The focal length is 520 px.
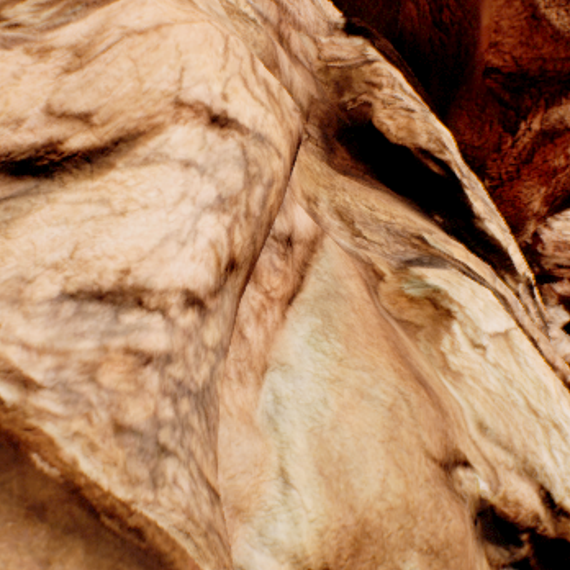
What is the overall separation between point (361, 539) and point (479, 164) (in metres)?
11.1

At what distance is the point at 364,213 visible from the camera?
9983 millimetres

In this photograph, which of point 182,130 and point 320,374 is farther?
point 320,374

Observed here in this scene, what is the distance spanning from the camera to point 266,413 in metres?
5.58

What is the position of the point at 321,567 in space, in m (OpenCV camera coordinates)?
(0.34, 2.67, 5.21)

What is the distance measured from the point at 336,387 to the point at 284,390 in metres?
0.57

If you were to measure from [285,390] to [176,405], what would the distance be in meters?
1.81

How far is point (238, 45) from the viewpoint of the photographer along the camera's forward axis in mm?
4918

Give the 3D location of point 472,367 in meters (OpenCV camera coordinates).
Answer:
(2.59, 1.13, 7.54)

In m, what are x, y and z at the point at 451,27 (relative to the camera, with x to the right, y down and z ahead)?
(4.59, -7.20, 14.35)

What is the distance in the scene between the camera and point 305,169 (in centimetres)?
1047

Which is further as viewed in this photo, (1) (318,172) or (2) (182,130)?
(1) (318,172)

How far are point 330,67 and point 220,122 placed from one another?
987 centimetres

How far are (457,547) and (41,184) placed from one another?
564 cm

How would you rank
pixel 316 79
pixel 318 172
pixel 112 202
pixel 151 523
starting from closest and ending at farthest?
1. pixel 151 523
2. pixel 112 202
3. pixel 318 172
4. pixel 316 79

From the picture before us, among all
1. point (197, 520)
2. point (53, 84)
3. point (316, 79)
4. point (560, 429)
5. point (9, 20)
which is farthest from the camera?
point (316, 79)

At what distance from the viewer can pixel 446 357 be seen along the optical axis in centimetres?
758

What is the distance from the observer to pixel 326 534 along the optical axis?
17.1 ft

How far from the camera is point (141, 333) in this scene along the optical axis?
422 cm

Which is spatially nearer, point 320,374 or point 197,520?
point 197,520

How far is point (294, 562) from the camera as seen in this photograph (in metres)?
5.11

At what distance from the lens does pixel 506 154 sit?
13.2m

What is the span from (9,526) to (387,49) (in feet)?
48.5
